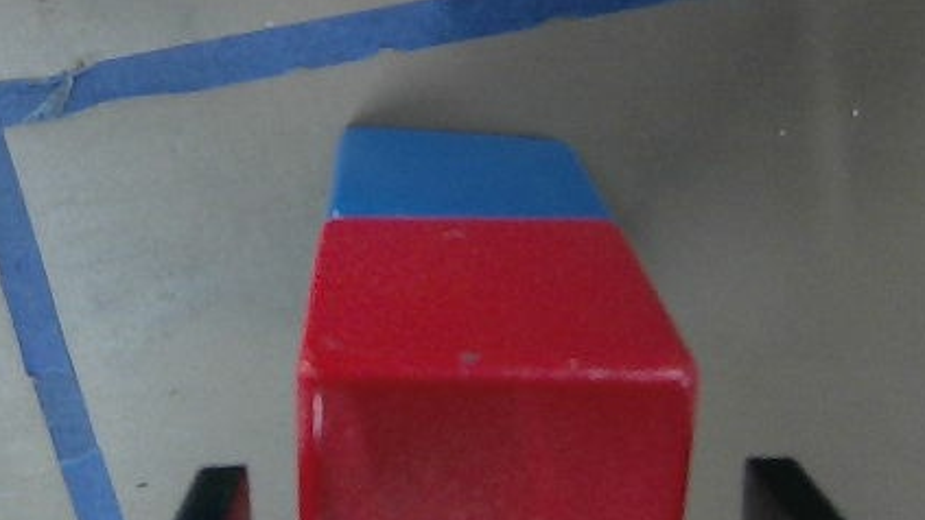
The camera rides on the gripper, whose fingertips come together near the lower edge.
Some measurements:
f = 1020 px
(1) Tell me the horizontal and vertical moves to align the end effector with the blue block at (396, 173).
Solution: 16 millimeters to the left and 48 millimeters up
(2) How far forward, along the gripper's axis, is the blue block at (396, 173) from the tips of the jaws?
Solution: around 31 millimeters
(3) How far away is the red block at (497, 374) from the hand's fingertips?
Solution: around 49 millimeters
